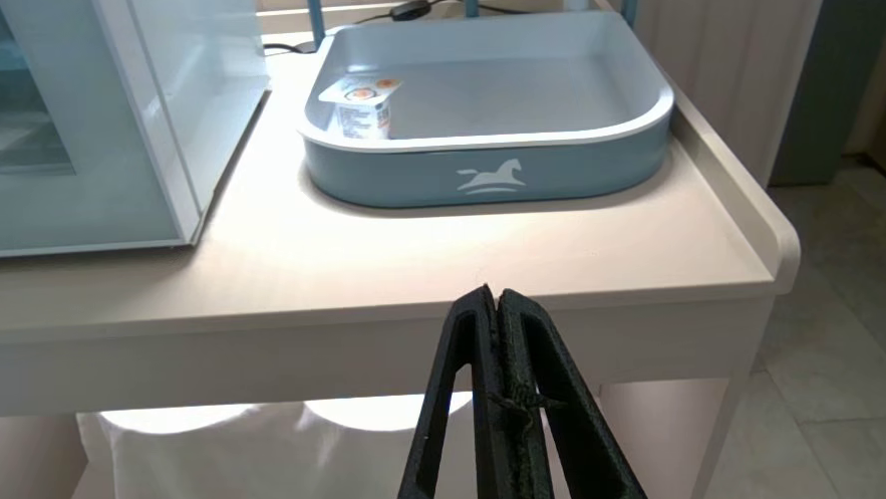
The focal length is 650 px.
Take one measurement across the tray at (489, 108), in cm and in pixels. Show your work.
Physical span: about 32.5 cm
Endpoints: (300, 120), (673, 98)
Apparent span = sqrt((673 - 300)^2 + (120 - 98)^2) = 374 px
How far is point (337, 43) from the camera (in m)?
0.77
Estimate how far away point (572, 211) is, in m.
0.54
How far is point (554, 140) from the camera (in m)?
0.52
